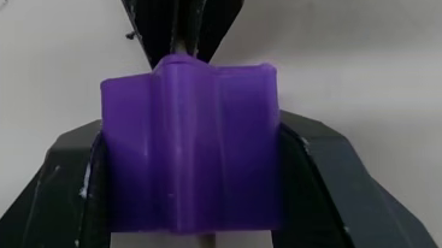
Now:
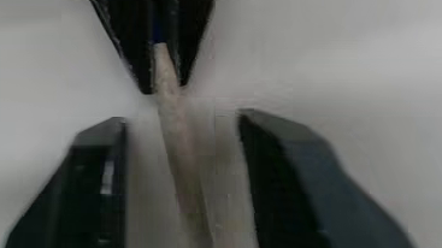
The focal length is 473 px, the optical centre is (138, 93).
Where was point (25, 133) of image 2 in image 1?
hidden
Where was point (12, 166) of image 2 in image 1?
hidden
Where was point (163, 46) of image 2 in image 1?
moved
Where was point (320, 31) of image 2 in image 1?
[392, 81]
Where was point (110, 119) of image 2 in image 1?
moved
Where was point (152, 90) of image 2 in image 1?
moved
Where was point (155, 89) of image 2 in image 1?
moved
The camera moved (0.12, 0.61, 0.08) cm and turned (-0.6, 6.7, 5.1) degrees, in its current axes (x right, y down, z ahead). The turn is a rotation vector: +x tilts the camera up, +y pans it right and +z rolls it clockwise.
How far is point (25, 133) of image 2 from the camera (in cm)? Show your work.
In image 1: hidden, so can't triangulate
Estimated depth ≈ 10.4 cm
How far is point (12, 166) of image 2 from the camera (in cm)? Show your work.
In image 1: hidden, so can't triangulate
Estimated depth ≈ 10.2 cm
